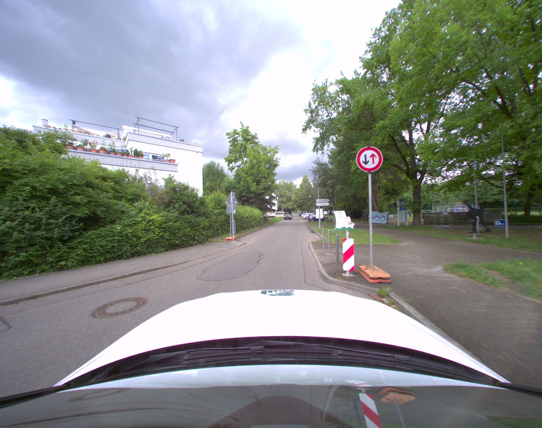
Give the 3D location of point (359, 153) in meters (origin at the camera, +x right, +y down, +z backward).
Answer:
(1.99, -1.38, -4.79)

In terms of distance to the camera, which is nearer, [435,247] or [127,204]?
[127,204]

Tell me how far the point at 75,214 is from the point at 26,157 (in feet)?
6.03

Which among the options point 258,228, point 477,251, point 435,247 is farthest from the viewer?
point 258,228

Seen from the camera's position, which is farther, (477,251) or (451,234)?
(451,234)

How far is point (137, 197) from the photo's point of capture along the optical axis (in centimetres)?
866

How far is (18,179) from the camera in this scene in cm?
622

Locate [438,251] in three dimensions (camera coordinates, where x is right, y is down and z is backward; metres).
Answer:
(6.86, 1.59, -8.50)

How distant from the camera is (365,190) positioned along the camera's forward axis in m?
29.9

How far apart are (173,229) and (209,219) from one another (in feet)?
9.57

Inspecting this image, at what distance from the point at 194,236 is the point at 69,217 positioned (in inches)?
199

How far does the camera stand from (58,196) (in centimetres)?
587

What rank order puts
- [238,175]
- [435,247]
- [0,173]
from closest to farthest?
[0,173]
[435,247]
[238,175]

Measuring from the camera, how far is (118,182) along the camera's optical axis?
8.23 m

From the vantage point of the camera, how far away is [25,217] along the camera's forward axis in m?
5.20

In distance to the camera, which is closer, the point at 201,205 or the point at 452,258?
the point at 452,258

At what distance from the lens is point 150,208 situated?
872 cm

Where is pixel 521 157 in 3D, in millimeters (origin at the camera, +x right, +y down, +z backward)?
(9956, -2218, -8172)

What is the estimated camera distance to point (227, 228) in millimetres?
14212

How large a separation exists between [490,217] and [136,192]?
116 feet

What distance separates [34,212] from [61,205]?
0.61m

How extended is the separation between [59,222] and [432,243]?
50.6 feet

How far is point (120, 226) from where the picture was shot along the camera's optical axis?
286 inches
